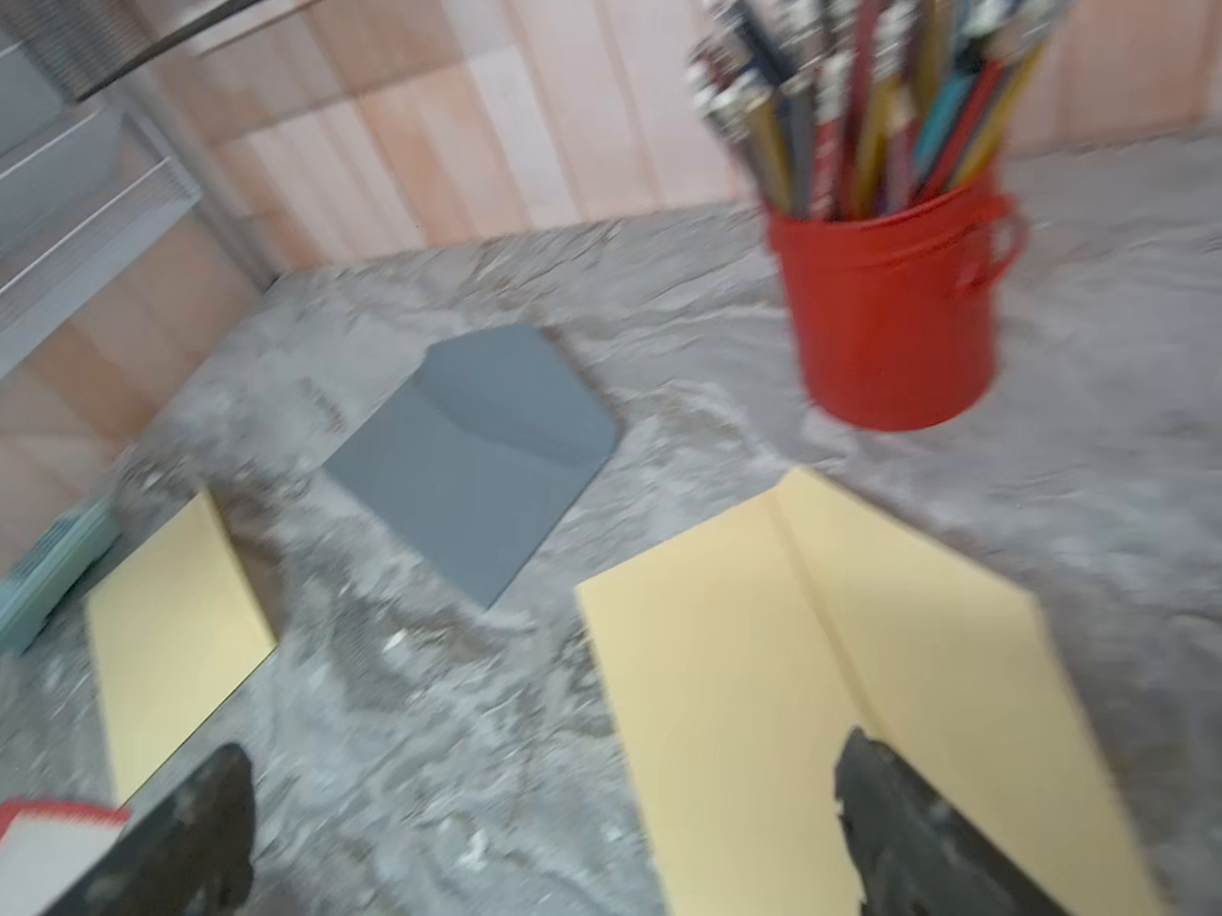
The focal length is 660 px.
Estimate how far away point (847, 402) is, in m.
0.327
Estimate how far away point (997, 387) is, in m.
0.326
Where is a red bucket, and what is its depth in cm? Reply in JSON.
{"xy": [891, 280], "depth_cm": 26.9}
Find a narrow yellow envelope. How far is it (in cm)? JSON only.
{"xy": [176, 621], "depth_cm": 47.7}
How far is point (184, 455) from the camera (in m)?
0.657
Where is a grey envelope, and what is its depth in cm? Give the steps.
Position in the image: (491, 436)
Endpoints: (403, 539), (561, 360)
Size in pixels = sqrt((561 - 403)^2 + (539 - 360)^2) = 239 px
Actual size ≈ 16.2 cm
Depth = focal length * actual size / size in pixels = 660 * 16.2 / 239 = 44.7 cm
